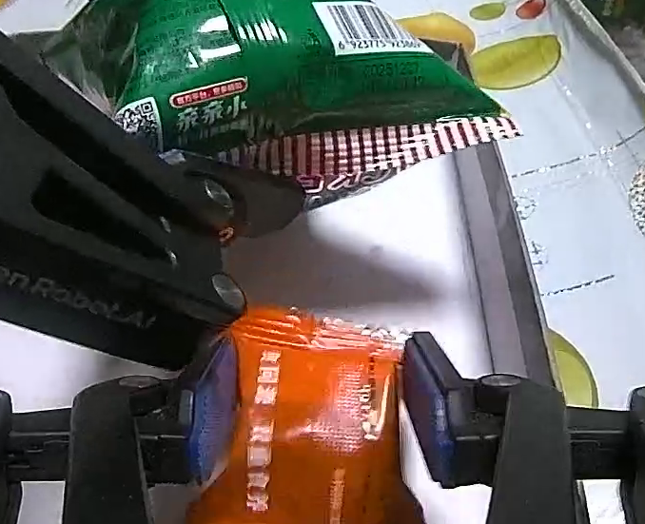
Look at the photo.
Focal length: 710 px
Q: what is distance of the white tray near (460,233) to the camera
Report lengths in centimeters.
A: 23.2
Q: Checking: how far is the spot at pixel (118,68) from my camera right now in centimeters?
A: 15.3
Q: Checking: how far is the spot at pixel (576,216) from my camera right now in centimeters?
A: 23.5
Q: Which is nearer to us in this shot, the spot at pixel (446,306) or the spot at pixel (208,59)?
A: spot at pixel (208,59)
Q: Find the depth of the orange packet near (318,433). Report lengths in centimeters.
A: 13.6
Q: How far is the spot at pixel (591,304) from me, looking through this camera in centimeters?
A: 20.6
